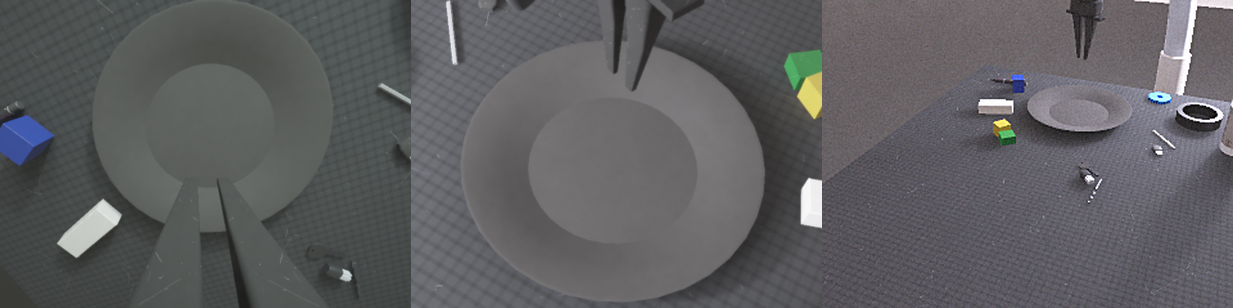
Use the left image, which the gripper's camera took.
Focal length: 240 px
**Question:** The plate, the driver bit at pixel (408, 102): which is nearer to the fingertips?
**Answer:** the plate

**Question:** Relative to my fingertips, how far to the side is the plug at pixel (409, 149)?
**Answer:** right by 22.5 centimeters

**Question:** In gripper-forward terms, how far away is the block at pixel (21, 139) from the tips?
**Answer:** around 9.9 centimeters

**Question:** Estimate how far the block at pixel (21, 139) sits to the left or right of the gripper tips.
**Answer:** left by 17.6 centimeters

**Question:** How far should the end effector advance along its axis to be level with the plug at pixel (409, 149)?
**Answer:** around 11.7 centimeters

